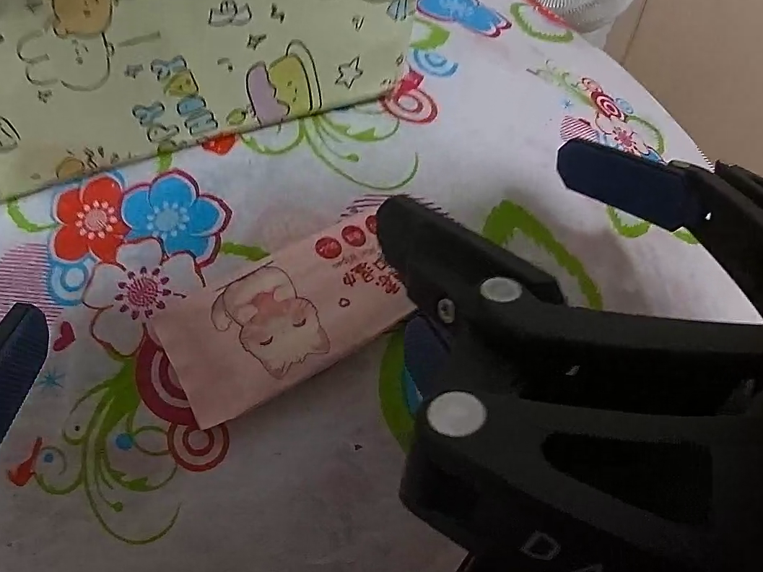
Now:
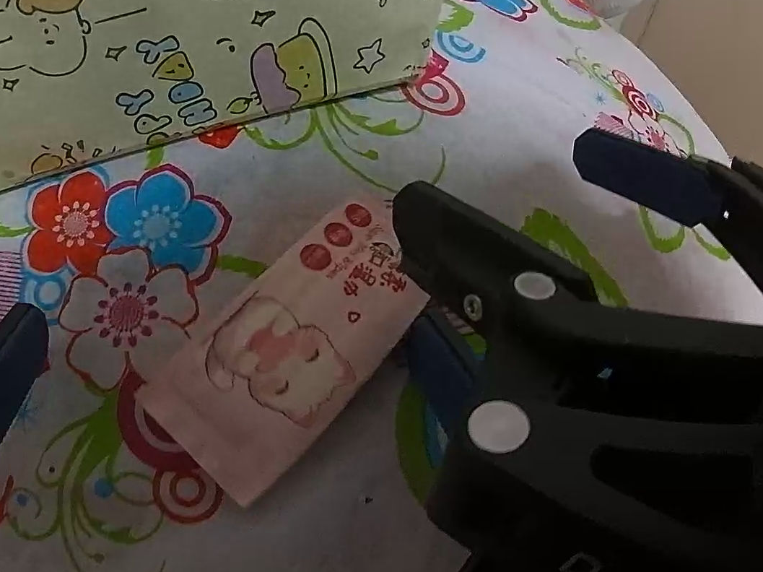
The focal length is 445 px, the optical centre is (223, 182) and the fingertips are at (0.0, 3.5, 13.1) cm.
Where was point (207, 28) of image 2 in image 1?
[210, 50]
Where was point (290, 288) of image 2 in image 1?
[282, 265]
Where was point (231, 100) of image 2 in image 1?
[229, 112]
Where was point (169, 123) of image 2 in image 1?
[177, 132]
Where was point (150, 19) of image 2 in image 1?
[162, 42]
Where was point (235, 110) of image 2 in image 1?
[233, 121]
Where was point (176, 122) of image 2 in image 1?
[183, 131]
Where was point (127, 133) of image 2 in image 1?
[141, 141]
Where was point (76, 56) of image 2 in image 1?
[100, 73]
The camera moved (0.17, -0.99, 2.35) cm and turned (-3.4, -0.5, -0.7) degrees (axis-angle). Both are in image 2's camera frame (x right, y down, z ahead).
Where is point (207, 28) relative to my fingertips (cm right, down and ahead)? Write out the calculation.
Same point in image 1: (210, 50)
Lens distortion: small
Without the rotation = (210, 50) rotated by (3.4, 0.5, 0.7) degrees = (215, 21)
Shift in x = 215 - 207 = 8 px, too small to triangulate
Depth ~ 12.4 cm
Right of the camera ~ -0.5 cm
Down from the camera ~ -4.5 cm
From the fingertips = (right, down, depth) - fingertips = (-0.5, -4.5, 12.4) - (0.0, 3.5, 13.1) = (-0.5, -8.0, -0.7) cm
Would closing now pinch that exact spot? no
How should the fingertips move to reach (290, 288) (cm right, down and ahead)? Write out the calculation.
Same point in image 1: (282, 265)
Lens distortion: small
Without the rotation = (282, 265) rotated by (3.4, 0.5, 0.7) degrees = (285, 239)
Shift in y = 239 - 288 = -49 px
Pixels from centre = 239 - 182 = 57 px
Depth = (focal length * move down - pixels from centre * move ahead) / shift = (445 * (-0.99) - 57 * 2.35) / (-49) = (-440.55 - 133.95) / (-49) = -574.5 / (-49) = 11.7 cm
Right of the camera = (x - centre x) * depth / focal length = (290 - 223) * 11.7 / 445 = 1.8 cm
Down from the camera = (y - centre y) * depth / focal length = (288 - 182) * 11.7 / 445 = 2.8 cm
From the fingertips = (right, down, depth) - fingertips = (1.8, 2.8, 11.7) - (0.0, 3.5, 13.1) = (1.8, -0.7, -1.4) cm
Would closing now pinch that exact spot? yes
